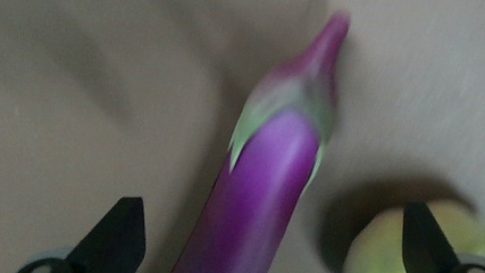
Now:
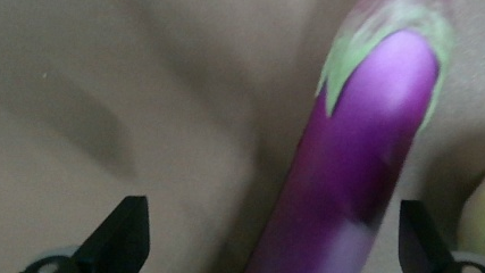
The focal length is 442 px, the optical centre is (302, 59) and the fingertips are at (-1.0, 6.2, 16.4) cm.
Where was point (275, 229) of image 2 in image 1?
[189, 252]
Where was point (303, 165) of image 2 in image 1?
[213, 206]
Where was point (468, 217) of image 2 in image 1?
[351, 252]
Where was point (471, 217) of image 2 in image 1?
[353, 253]
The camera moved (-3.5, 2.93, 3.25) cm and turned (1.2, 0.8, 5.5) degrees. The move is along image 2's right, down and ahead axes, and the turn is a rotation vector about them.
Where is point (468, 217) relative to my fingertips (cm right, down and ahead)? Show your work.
In image 1: (351, 252)
Lens distortion: small
With the camera's turn undone = (351, 252) rotated by (-1.2, -0.8, -5.5) degrees = (364, 257)
Disparity in x = 364 − 468 = -104 px
Pixels from centre = 364 − 302 = 62 px
Depth = (focal length × move right − pixels from centre × move ahead) ÷ disparity = (442 × (-3.5) − 62 × 3.25) ÷ (-104) = (-1547 − 201.5) ÷ (-104) = -1748.5 ÷ (-104) = 16.8 cm
Right of the camera = (x − centre x) × depth ÷ focal length = (468 − 302) × 16.8 ÷ 442 = 6.3 cm
Down from the camera = (y − centre y) × depth ÷ focal length = (217 − 59) × 16.8 ÷ 442 = 6.0 cm
From the fingertips = (right, down, depth) − fingertips = (6.3, 6.0, 16.8) − (-1.0, 6.2, 16.4) = (7.3, -0.2, 0.4) cm
Would the fingertips close on that exact spot? no
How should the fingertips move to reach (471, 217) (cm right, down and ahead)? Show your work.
In image 1: (353, 253)
Lens distortion: small
With the camera's turn undone = (353, 253) rotated by (-1.2, -0.8, -5.5) degrees = (366, 258)
Disparity in x = 366 − 471 = -105 px
Pixels from centre = 366 − 302 = 64 px
Depth = (focal length × move right − pixels from centre × move ahead) ÷ disparity = (442 × (-3.5) − 64 × 3.25) ÷ (-105) = (-1547 − 208) ÷ (-105) = -1755 ÷ (-105) = 16.7 cm
Right of the camera = (x − centre x) × depth ÷ focal length = (471 − 302) × 16.7 ÷ 442 = 6.4 cm
Down from the camera = (y − centre y) × depth ÷ focal length = (217 − 59) × 16.7 ÷ 442 = 6.0 cm
From the fingertips = (right, down, depth) − fingertips = (6.4, 6.0, 16.7) − (-1.0, 6.2, 16.4) = (7.4, -0.2, 0.3) cm
Would the fingertips close on that exact spot? no
